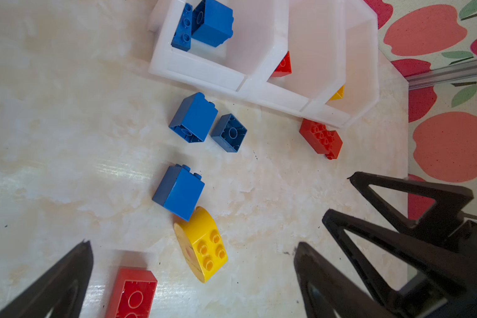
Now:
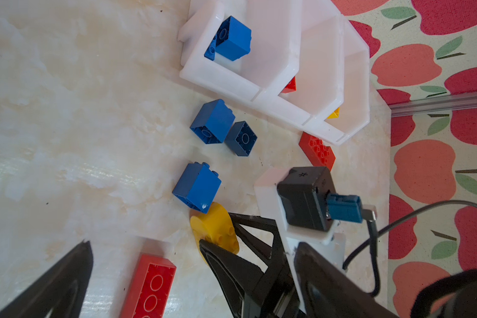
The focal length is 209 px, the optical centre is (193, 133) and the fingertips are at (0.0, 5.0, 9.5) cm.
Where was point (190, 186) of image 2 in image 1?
[168, 193]
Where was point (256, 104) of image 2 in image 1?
[243, 93]
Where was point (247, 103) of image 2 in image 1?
[232, 93]
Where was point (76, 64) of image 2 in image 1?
[26, 69]
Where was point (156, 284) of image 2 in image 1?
[135, 301]
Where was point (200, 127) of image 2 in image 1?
[178, 126]
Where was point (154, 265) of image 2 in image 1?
[131, 282]
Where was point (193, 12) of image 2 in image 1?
out of view
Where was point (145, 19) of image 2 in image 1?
[106, 10]
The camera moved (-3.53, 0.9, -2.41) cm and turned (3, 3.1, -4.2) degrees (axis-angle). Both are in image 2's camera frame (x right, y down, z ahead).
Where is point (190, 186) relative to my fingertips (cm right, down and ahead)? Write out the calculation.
Match in image 1: (168, 193)
Lens distortion: small
Corrected for the turn = (168, 193) rotated by (-3, -3.1, 4.2) degrees = (151, 203)
Shift in x = 151 - 190 = -39 px
Pixels from centre = 151 - 193 = -42 px
Depth = (focal length * move right - pixels from centre * move ahead) / shift = (209 * (-3.53) - (-42) * (-2.41)) / (-39) = (-737.77 - 101.22) / (-39) = -838.99 / (-39) = 21.5 cm
Right of the camera: about -0.3 cm
Down from the camera: about 5.1 cm
Offset = (right, down, depth) - fingertips = (-0.3, 5.1, 21.5) - (0.0, 5.0, 9.5) = (-0.3, 0.1, 12.0) cm
Between the fingers? no
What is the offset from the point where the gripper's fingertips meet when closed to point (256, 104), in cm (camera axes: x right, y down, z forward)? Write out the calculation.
Match in image 1: (243, 93)
Lens distortion: small
Corrected for the turn = (243, 93) rotated by (-3, -3.1, 4.2) degrees = (233, 108)
Shift in x = 233 - 256 = -23 px
Pixels from centre = 233 - 193 = 40 px
Depth = (focal length * move right - pixels from centre * move ahead) / shift = (209 * (-3.53) - 40 * (-2.41)) / (-23) = (-737.77 - (-96.4)) / (-23) = -641.37 / (-23) = 27.9 cm
Right of the camera: about 8.4 cm
Down from the camera: about -3.6 cm
Offset = (right, down, depth) - fingertips = (8.4, -3.6, 27.9) - (0.0, 5.0, 9.5) = (8.4, -8.6, 18.4) cm
Between the fingers? no
